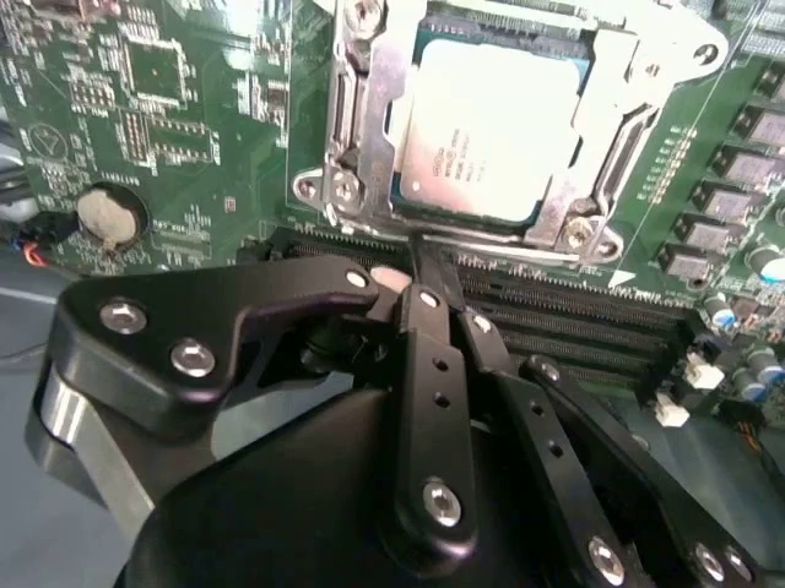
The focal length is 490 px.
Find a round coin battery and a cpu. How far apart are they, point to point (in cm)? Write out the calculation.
Round coin battery: at (108, 214), depth ≈ 16.0 cm
Cpu: at (485, 136), depth ≈ 12.7 cm
Difference across the image ≈ 12.0 cm
Depth difference = 16.0 − 12.7 = 3.3 cm
Distance = √(difference across the image² + depth difference²) = √(12.0² + 3.3²) = 12.4 cm
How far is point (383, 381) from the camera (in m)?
0.097
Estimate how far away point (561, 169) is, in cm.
13.1
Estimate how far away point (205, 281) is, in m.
0.086
